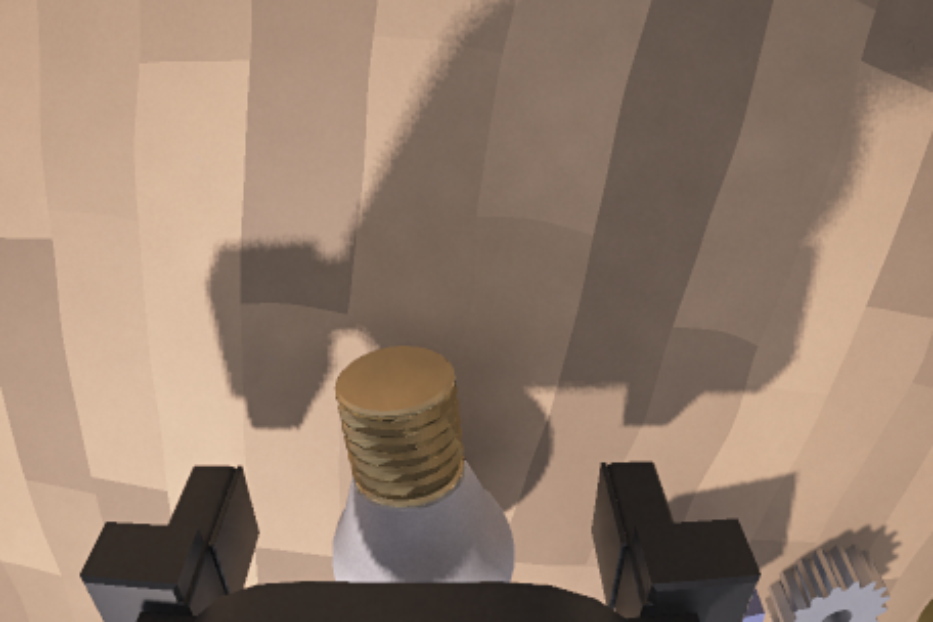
Please state the horizontal and vertical adjustment that aligns the gripper's axis with the bulb @ <412, 477>. (Unit: millimetres)
1 mm left and 17 mm up
Please state the horizontal and vertical adjustment that aligns the gripper's axis with the gear @ <825, 594>.
A: 128 mm left and 56 mm down
B: 128 mm right and 56 mm up
C: 128 mm left and 56 mm up
D: 128 mm right and 56 mm down
D
Please state the horizontal and vertical adjustment that aligns the gripper's axis with the spot at <780, 320>.
A: 89 mm left and 36 mm up
B: 89 mm right and 36 mm up
C: 89 mm left and 36 mm down
D: 89 mm right and 36 mm down
B
Teleop check — nudging the hand 10 mm forward, would it still be short of the spot at <780, 320>?
A: Yes
B: No
A
How much farther forward along the approach axis is the gear @ <825, 594> than the fingertips? (Unit: millimetres)
9 mm
